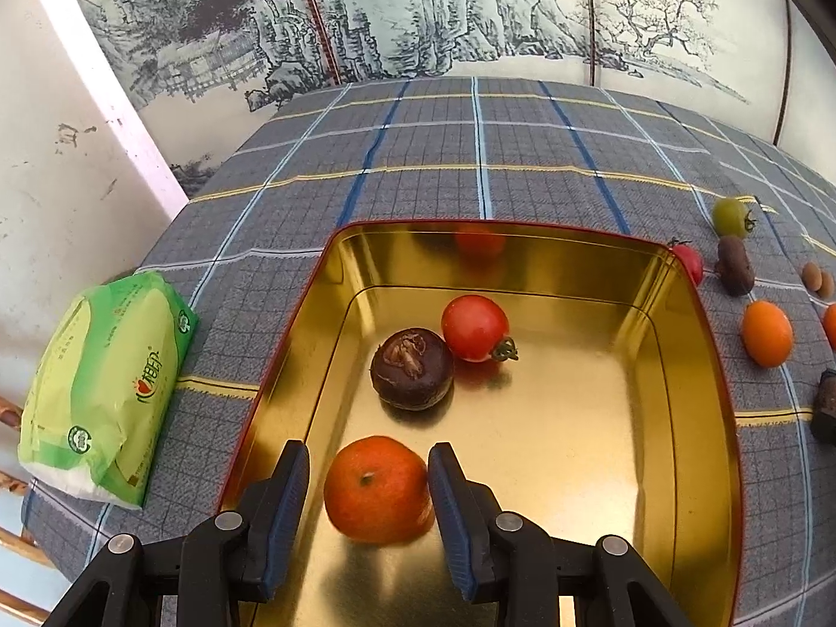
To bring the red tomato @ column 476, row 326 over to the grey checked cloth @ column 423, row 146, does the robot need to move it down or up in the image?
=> up
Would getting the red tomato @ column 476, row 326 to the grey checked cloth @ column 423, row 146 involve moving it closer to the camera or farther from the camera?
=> farther
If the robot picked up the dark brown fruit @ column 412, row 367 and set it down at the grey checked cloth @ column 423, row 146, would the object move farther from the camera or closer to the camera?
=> farther
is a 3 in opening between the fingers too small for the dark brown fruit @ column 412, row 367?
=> no
